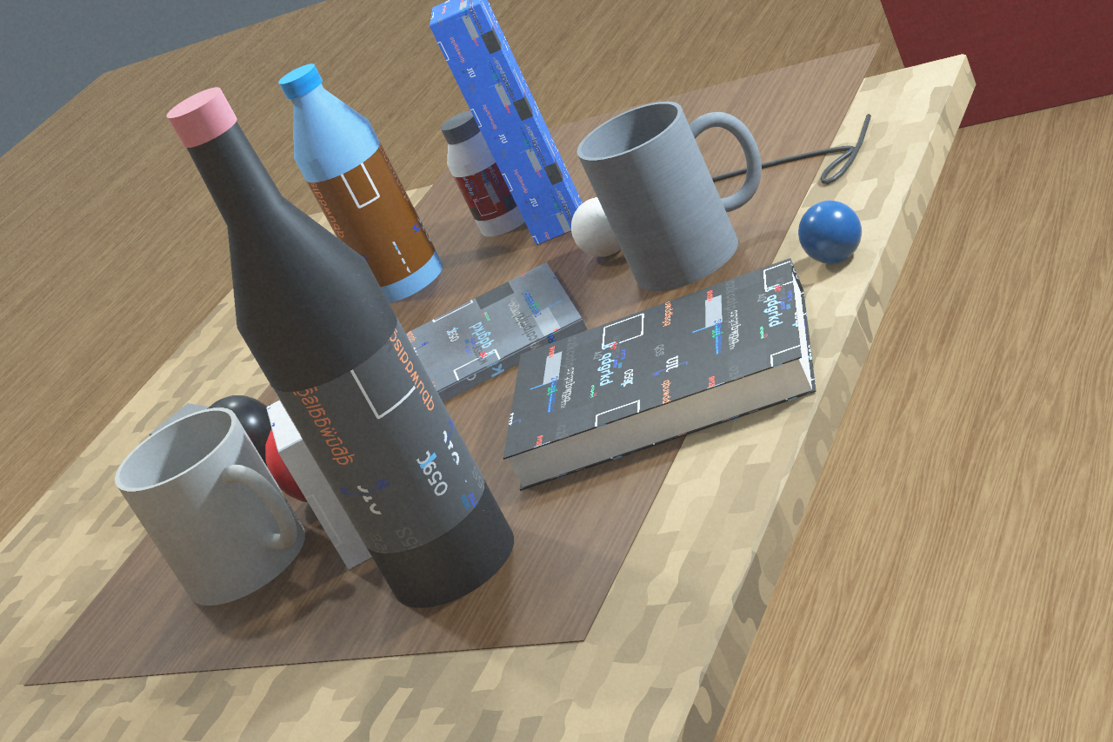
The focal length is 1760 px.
Give me the range from the camera to the bottle located at (348, 376). Answer in metres. Just the number.
0.91

Is the ball located at (593, 230) more distant from the camera than 0.7 metres?
yes

Which of the spot at pixel (542, 122) and the spot at pixel (420, 180) is at the front, depth-wise?
spot at pixel (542, 122)

